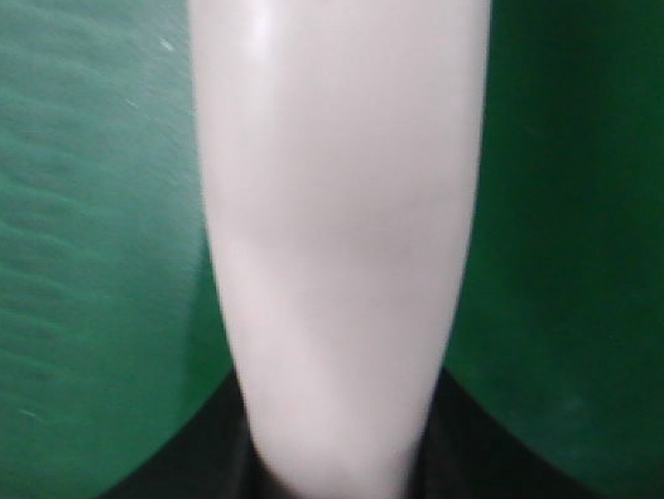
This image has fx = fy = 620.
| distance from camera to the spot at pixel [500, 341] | 26.8 centimeters |
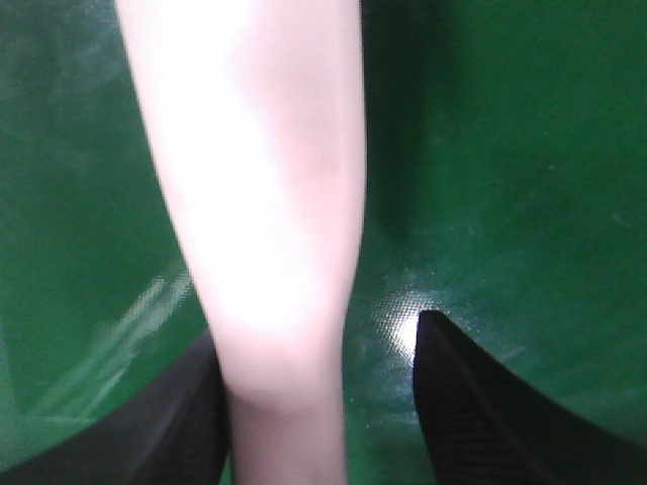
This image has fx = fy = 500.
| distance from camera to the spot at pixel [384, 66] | 13.7 centimeters |
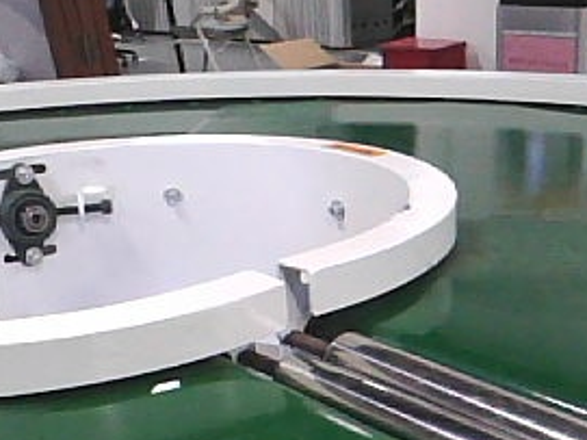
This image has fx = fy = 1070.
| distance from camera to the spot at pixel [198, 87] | 174.2 centimeters |
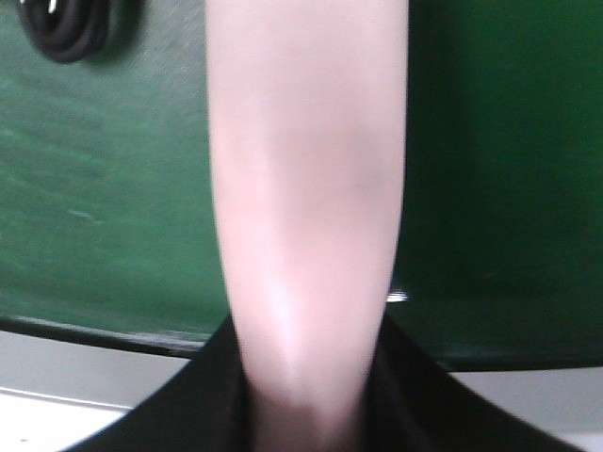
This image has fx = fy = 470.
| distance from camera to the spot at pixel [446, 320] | 20.1 centimeters |
